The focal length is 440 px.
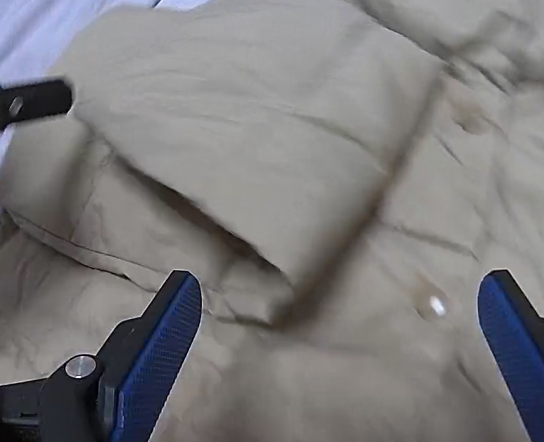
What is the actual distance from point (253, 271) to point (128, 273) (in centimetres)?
6.5

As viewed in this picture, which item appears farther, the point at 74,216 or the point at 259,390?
the point at 74,216

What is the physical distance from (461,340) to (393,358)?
0.104 feet

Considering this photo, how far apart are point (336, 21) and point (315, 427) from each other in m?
0.221

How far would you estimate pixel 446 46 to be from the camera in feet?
0.707

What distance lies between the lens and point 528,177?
19.2cm

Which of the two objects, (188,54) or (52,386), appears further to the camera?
(188,54)

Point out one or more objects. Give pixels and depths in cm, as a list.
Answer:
- beige jacket [491,176]: 19.8 cm

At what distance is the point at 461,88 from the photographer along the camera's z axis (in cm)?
21.5

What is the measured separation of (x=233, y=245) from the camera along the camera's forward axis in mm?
206

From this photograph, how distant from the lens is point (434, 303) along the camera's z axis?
7.15 inches

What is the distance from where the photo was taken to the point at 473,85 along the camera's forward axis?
21.3 centimetres

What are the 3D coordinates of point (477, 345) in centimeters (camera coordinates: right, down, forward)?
(8.5, 5.6, 16.7)

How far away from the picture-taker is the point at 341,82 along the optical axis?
0.215 m

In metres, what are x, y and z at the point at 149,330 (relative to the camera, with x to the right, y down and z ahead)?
(-0.028, 0.025, 0.093)

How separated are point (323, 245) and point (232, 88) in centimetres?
9.9

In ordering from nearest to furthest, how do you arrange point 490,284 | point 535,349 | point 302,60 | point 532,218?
point 535,349
point 490,284
point 532,218
point 302,60

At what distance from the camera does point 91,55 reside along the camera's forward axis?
0.261m
